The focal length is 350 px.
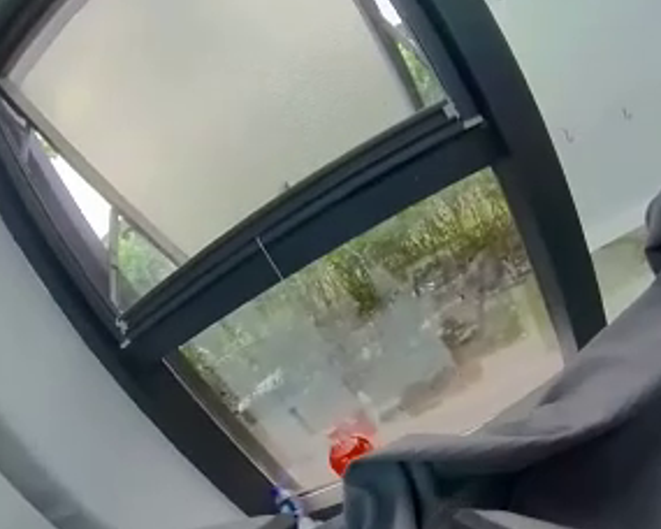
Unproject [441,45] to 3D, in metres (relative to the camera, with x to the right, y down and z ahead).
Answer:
(0.163, -0.353, 0.515)

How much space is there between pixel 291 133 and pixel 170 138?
26.3 cm

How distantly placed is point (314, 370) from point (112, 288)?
0.51m

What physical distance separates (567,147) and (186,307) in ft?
2.62

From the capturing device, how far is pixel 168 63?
27.23 inches

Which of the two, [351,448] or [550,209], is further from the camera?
[351,448]

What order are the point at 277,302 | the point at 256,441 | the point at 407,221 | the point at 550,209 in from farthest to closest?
the point at 256,441 → the point at 277,302 → the point at 407,221 → the point at 550,209

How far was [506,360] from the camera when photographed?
74.7 cm

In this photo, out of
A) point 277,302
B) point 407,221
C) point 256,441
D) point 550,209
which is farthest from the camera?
point 256,441

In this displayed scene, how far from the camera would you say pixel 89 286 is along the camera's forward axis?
27.41 inches

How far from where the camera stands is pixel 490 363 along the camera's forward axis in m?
0.76

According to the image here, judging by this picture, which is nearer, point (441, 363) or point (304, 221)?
point (304, 221)

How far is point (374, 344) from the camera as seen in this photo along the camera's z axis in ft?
2.58

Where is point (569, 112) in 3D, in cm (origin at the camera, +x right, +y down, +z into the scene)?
(43.3, -30.9, 57.2)

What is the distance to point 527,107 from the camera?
0.50 m

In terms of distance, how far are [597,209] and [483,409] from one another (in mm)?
550

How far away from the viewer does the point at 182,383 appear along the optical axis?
82.2 cm

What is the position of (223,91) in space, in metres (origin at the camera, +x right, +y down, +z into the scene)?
(-0.216, -0.351, 0.699)

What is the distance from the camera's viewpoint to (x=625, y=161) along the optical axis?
0.57 m

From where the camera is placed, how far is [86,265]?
0.72m

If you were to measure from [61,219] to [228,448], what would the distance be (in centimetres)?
68.3

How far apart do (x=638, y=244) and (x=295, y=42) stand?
0.82 metres

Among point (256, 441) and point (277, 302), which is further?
point (256, 441)
